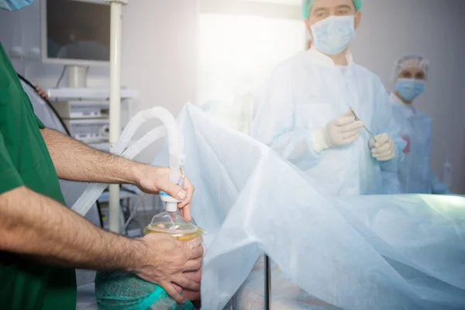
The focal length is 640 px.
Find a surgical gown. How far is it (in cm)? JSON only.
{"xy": [318, 106], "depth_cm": 251.1}
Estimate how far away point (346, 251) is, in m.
1.670
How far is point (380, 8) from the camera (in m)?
2.769
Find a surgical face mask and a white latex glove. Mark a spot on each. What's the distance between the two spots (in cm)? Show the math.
Surgical face mask: at (333, 33), depth ≈ 251.4 cm
White latex glove: at (337, 132), depth ≈ 243.0 cm
Gap in the image plane ≈ 39.2 cm
Depth gap = 251.4 - 243.0 = 8.4 cm
Total distance = √(gap in the image plane² + depth gap²) = √(39.2² + 8.4²) = 40.1 cm
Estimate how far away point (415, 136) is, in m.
2.861
